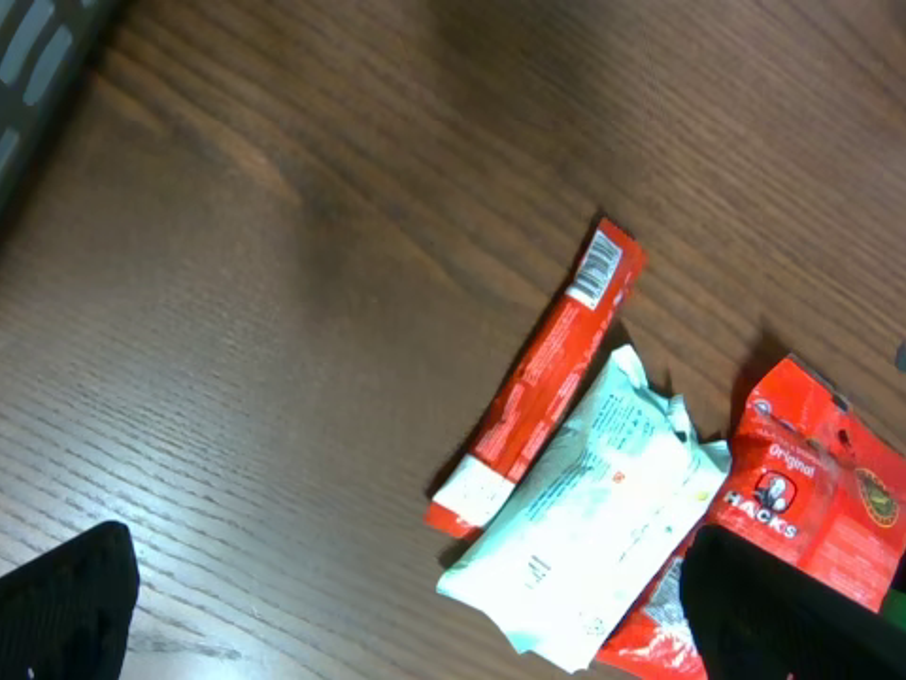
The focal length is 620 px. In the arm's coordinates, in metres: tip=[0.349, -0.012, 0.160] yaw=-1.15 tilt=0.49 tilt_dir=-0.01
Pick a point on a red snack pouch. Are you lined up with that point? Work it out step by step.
Red snack pouch: pixel (536, 393)
Where the gripper would land: (315, 414)
Gap right in the picture ~ 0.095 m
Gap up in the picture ~ 0.009 m
Picture right, in the arm's axes = (cos(yaw), sin(yaw)) = (cos(-1.15), sin(-1.15)) = (0.408, -0.913)
Picture up, in the arm's axes = (-sin(yaw), cos(yaw)) = (0.913, 0.408)
Move = gap right * picture right + gap up * picture up = 0.095 * (0.408, -0.913) + 0.009 * (0.913, 0.408) = (0.047, -0.083) m
New position = tip + move = (0.349, -0.012) + (0.047, -0.083) = (0.396, -0.095) m
Distance to move = sqrt(0.047**2 + (-0.083)**2) = 0.095 m
Lined up (within 0.02 m)? 0.095 >= 0.02, so no
